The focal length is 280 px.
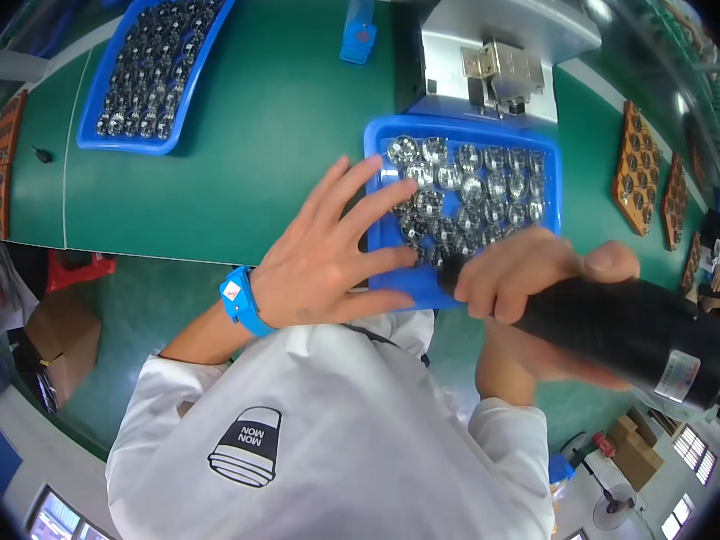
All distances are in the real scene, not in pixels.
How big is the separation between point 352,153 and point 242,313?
17.0cm

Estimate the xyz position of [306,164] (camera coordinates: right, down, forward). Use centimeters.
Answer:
(-4.8, -9.4, 23.2)

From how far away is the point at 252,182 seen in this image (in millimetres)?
228

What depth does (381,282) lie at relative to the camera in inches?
9.90

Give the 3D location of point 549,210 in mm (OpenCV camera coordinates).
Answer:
(207, -64, 244)

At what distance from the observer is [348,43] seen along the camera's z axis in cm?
18.3

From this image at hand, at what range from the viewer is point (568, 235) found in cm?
24.4

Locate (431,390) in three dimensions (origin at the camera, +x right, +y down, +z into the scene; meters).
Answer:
(0.082, 0.139, 0.290)

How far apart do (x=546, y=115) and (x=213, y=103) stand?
0.948 ft

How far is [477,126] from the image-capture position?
20.6 centimetres

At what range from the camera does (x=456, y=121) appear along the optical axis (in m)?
0.203

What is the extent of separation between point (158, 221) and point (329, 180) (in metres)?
0.179

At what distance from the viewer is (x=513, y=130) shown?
207 mm

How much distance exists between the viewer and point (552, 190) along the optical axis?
237mm

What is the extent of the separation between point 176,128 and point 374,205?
19.0 cm

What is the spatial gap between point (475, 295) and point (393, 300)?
0.092 m

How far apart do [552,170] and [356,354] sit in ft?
0.985

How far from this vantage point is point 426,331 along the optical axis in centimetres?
49.3
